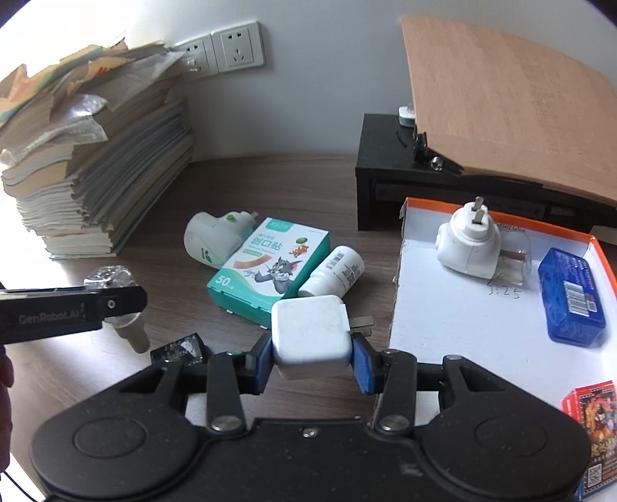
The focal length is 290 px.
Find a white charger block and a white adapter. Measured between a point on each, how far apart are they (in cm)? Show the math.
White charger block: at (311, 331), depth ≈ 13.0 cm
White adapter: at (467, 243), depth ≈ 20.3 cm
Gap in the image plane ≈ 13.3 cm
Depth gap = 20.3 − 13.0 = 7.3 cm
Total distance = √(gap in the image plane² + depth gap²) = √(13.3² + 7.3²) = 15.2 cm
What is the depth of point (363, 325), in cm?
13.9
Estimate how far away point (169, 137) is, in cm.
41.7
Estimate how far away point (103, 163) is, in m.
0.279
